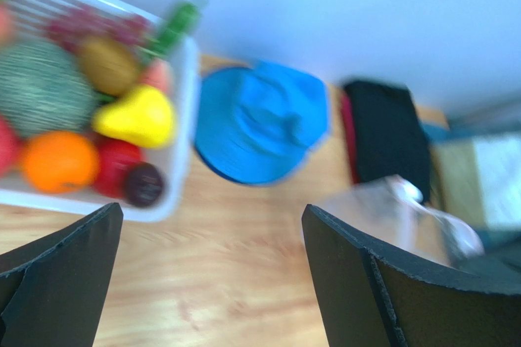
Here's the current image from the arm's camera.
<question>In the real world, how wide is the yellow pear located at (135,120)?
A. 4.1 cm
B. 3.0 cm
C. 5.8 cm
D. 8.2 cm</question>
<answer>D</answer>
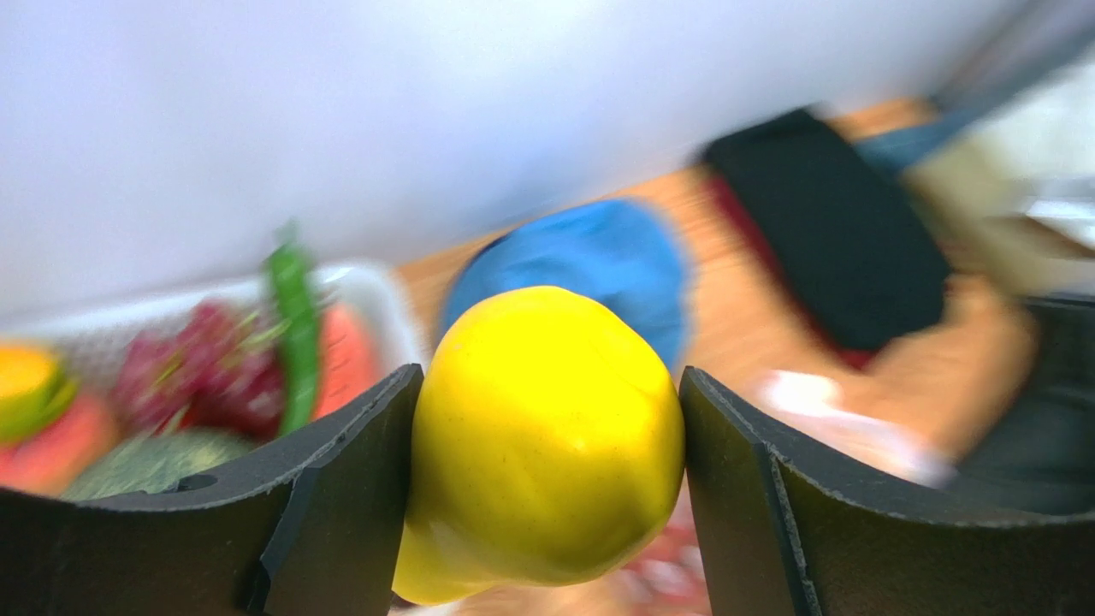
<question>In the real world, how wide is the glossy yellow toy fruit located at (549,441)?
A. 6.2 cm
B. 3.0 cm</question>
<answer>A</answer>
